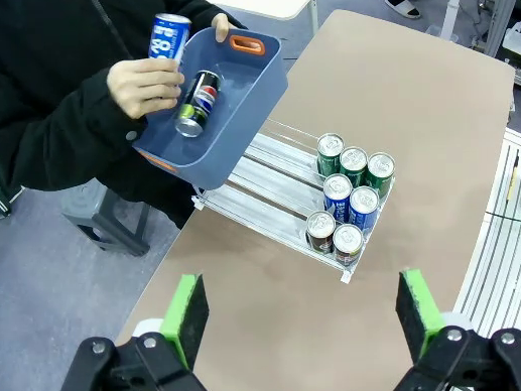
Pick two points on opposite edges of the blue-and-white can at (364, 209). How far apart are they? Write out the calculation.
Real size ≈ 4.8 cm
Endpoints: (350, 208), (377, 210)
Size in the image = √((377 − 350)² + (210 − 208)²) = 27 px
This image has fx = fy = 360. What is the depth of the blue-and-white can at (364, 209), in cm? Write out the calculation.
Distance = focal length × real size / size in the image = 360 × 4.8 / 27 = 64.0 cm
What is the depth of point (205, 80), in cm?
61.3
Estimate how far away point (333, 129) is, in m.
0.868
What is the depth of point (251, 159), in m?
0.839
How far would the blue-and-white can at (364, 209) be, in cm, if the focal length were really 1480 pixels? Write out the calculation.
Distance = focal length × real size / size in the image = 1480 × 4.8 / 27 = 263.1 cm
